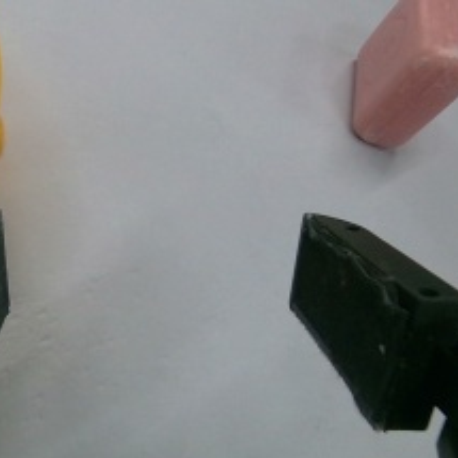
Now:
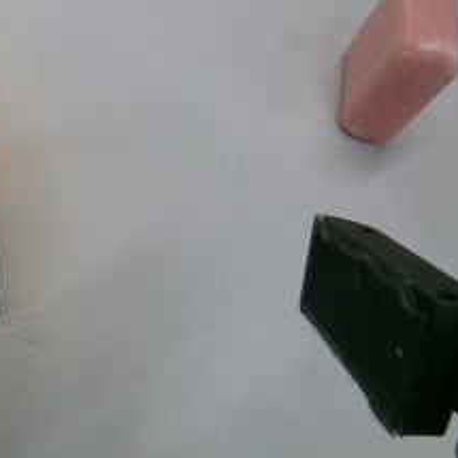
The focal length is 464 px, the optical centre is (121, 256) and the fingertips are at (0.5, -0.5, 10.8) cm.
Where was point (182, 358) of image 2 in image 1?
[199, 357]
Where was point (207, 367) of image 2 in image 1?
[224, 366]
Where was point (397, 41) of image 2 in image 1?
[415, 46]
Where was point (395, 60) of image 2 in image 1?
[412, 65]
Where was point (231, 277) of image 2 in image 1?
[246, 276]
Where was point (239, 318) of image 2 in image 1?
[254, 317]
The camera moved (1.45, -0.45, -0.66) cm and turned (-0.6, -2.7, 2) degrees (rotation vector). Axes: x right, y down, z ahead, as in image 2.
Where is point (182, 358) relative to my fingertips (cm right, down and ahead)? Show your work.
Match in image 1: (199, 357)
Lens distortion: small
With the camera's turn undone = (199, 357) rotated by (0.6, 2.7, -2) degrees = (225, 350)
Parallax in x = 225 - 182 = 43 px
Pixels from centre = 225 - 121 = 104 px
Depth = (focal length × move right - pixels from centre × move ahead) / parallax = (464 × 1.45 - 104 × (-0.66)) / 43 = (672.8 - (-68.64)) / 43 = 741.44 / 43 = 17.2 cm
Right of the camera = (x - centre x) × depth / focal length = (182 - 121) × 17.2 / 464 = 2.3 cm
Down from the camera = (y - centre y) × depth / focal length = (358 - 256) × 17.2 / 464 = 3.8 cm
Offset = (right, down, depth) - fingertips = (2.3, 3.8, 17.2) - (0.5, -0.5, 10.8) = (1.8, 4.3, 6.4) cm
Would closing now pinch that exact spot? no
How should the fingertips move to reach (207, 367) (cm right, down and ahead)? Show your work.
Match in image 1: (224, 366)
Lens distortion: small
With the camera's turn undone = (224, 366) rotated by (0.6, 2.7, -2) degrees = (251, 358)
Parallax in x = 251 - 207 = 44 px
Pixels from centre = 251 - 121 = 130 px
Depth = (focal length × move right - pixels from centre × move ahead) / parallax = (464 × 1.45 - 130 × (-0.66)) / 44 = (672.8 - (-85.8)) / 44 = 758.6 / 44 = 17.2 cm
Right of the camera = (x - centre x) × depth / focal length = (207 - 121) × 17.2 / 464 = 3.2 cm
Down from the camera = (y - centre y) × depth / focal length = (367 - 256) × 17.2 / 464 = 4.1 cm
Offset = (right, down, depth) - fingertips = (3.2, 4.1, 17.2) - (0.5, -0.5, 10.8) = (2.7, 4.6, 6.4) cm
Would closing now pinch that exact spot? no
